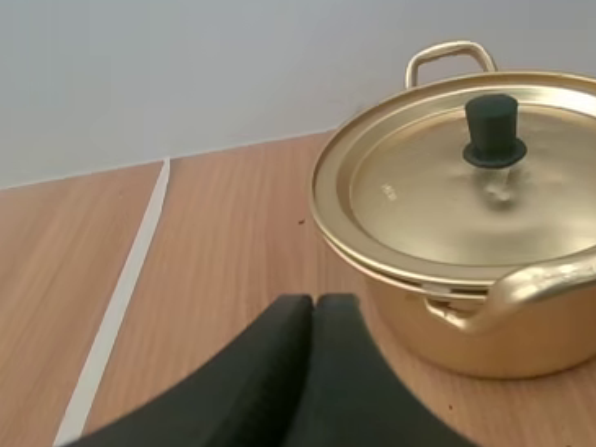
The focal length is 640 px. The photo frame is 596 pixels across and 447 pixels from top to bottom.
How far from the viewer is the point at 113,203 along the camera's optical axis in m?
0.485

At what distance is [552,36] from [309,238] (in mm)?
242

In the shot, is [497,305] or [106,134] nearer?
[497,305]

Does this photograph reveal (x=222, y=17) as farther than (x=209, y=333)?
Yes

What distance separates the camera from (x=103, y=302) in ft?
1.267

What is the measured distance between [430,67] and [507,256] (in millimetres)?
270

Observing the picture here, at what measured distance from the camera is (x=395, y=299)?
10.05 inches

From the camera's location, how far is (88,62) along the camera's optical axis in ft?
1.568

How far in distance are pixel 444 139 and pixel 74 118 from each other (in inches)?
12.46

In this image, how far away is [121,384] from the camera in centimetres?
32.9

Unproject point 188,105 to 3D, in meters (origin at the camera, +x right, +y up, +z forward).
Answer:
(-0.082, 0.090, 0.493)

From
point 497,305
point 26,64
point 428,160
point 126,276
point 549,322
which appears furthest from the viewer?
point 26,64

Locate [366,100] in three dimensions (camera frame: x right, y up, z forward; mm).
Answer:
(53, 95, 484)

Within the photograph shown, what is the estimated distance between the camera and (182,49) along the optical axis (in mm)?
468

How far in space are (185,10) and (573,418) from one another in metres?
0.360

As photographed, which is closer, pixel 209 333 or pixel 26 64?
pixel 209 333

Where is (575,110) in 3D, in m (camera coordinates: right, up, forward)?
(0.138, 0.057, 0.300)

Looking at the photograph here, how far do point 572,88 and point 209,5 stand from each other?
0.851 ft

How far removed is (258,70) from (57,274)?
195 mm

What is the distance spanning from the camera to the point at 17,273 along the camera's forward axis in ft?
1.429

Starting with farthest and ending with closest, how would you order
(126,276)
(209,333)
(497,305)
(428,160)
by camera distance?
(126,276)
(209,333)
(428,160)
(497,305)

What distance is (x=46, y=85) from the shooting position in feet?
1.609

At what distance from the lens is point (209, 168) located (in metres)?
0.493
